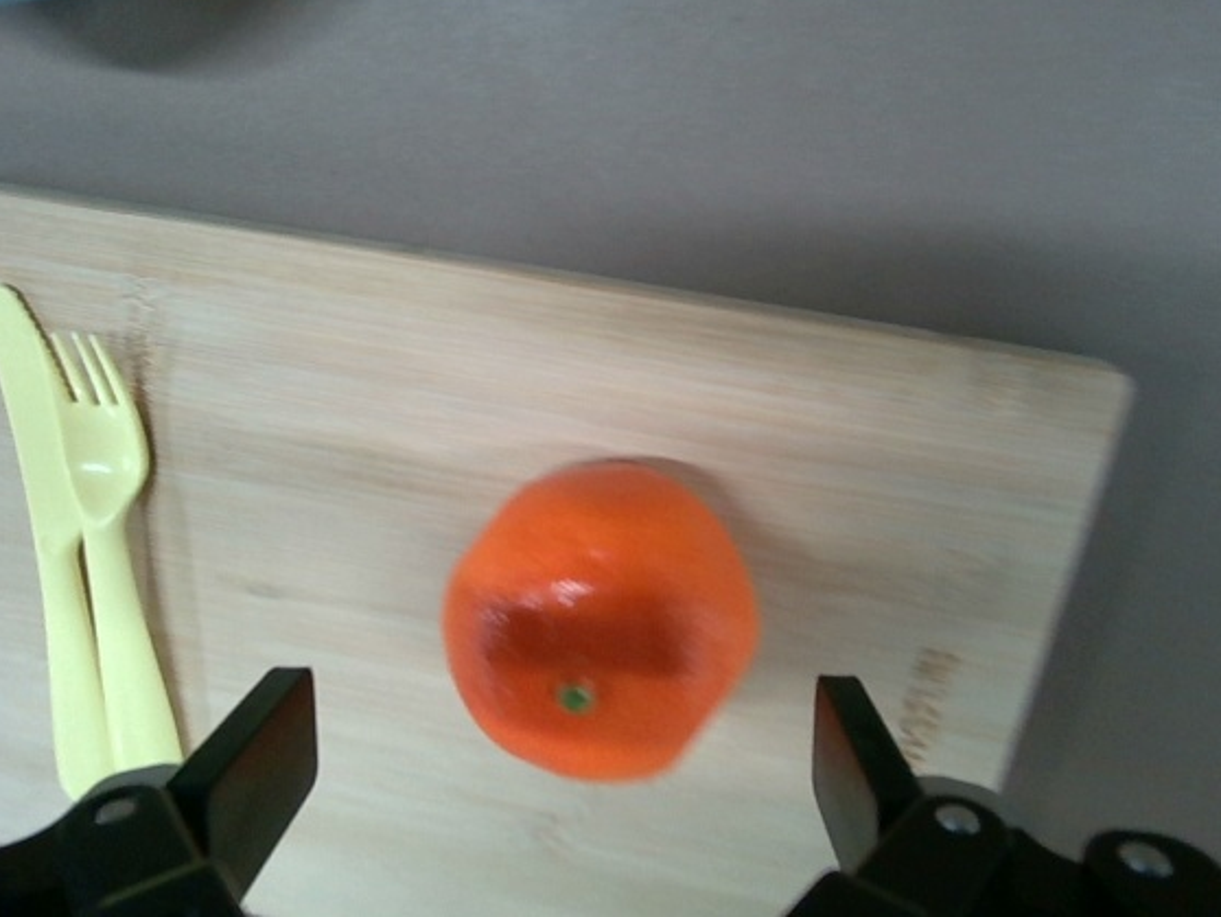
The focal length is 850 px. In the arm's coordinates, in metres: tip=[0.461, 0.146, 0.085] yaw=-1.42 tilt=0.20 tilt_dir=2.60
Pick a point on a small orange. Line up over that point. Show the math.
Small orange: pixel (600, 616)
Where the gripper would land: (585, 661)
Gap right in the image: about 0.003 m
Gap up in the image: about 0.010 m
Image right, in the arm's axes = (cos(yaw), sin(yaw)) = (cos(-1.42), sin(-1.42)) = (0.150, -0.989)
Image up, in the arm's axes = (-sin(yaw), cos(yaw)) = (0.989, 0.150)
Move = gap right * image right + gap up * image up = 0.003 * (0.150, -0.989) + 0.010 * (0.989, 0.150) = (0.010, -0.001) m
Target = tip + move = (0.461, 0.146) + (0.010, -0.001) = (0.471, 0.145) m
Length of the move = sqrt(0.010^2 + (-0.001)^2) = 0.010 m
Lined up before the move (within 0.02 m)? 0.010 < 0.02, so yes
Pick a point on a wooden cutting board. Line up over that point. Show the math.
Wooden cutting board: pixel (346, 401)
Where the gripper would land: (585, 661)
Gap right in the image: about -0.074 m
Gap up in the image: about 0.045 m
Image right, in the arm's axes = (cos(yaw), sin(yaw)) = (cos(-1.42), sin(-1.42)) = (0.150, -0.989)
Image up, in the arm's axes = (-sin(yaw), cos(yaw)) = (0.989, 0.150)
Move = gap right * image right + gap up * image up = -0.074 * (0.150, -0.989) + 0.045 * (0.989, 0.150) = (0.033, 0.080) m
Target = tip + move = (0.461, 0.146) + (0.033, 0.080) = (0.494, 0.226) m
Length of the move = sqrt(0.033^2 + 0.080^2) = 0.087 m
Lined up before the move (within 0.02 m)? 0.087 >= 0.02, so no
